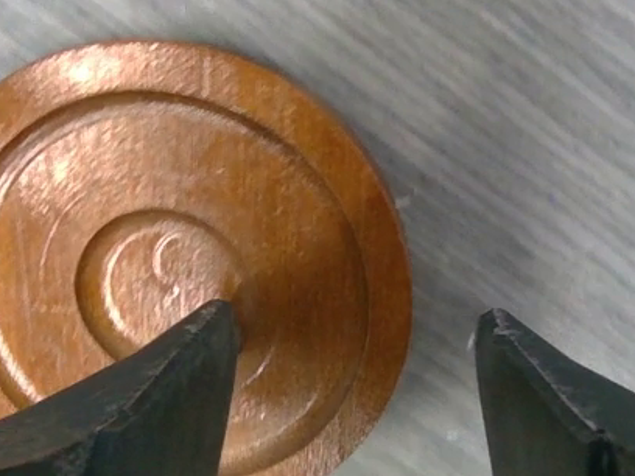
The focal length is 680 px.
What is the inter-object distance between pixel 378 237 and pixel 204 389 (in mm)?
47

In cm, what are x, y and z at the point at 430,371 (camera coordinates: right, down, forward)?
(2.7, 3.1, 15.6)

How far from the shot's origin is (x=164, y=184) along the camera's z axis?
0.145m

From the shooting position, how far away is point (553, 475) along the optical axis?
0.295ft

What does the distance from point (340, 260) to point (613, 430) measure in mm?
75

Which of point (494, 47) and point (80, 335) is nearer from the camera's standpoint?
point (494, 47)

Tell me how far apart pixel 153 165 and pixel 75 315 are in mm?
39

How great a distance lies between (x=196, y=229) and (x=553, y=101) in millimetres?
80

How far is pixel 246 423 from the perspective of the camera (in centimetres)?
15.8

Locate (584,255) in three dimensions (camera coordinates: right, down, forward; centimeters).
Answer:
(5.9, 0.4, 14.4)

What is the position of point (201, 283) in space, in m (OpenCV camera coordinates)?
(-0.025, 0.010, 0.151)

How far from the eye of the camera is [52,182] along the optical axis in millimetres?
148

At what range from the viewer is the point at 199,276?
0.150 metres

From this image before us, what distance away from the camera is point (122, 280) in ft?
0.502

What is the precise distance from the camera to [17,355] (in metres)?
0.159

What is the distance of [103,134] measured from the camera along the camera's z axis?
0.144 m

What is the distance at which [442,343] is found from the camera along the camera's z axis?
6.05 inches

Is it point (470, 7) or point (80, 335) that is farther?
point (80, 335)

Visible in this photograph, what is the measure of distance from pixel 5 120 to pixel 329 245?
72mm

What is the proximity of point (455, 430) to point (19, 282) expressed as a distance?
0.106 metres
